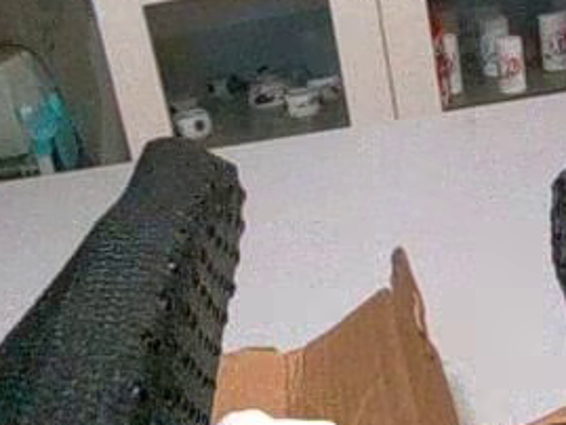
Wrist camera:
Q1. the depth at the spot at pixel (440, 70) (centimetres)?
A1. The range from the camera to the spot at pixel (440, 70) is 112.3 cm.

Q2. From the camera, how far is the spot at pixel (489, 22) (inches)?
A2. Relative to the camera, the spot at pixel (489, 22) sits at a depth of 43.4 in.

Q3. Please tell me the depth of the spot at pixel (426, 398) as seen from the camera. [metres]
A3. The camera sees the spot at pixel (426, 398) at a depth of 0.283 m.

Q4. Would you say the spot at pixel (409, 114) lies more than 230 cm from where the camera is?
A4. no

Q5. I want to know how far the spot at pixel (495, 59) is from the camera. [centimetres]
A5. The distance between the lens and the spot at pixel (495, 59) is 112.6 cm.

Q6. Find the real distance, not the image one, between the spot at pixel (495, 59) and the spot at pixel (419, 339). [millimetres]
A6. The distance of the spot at pixel (495, 59) from the spot at pixel (419, 339) is about 901 mm.

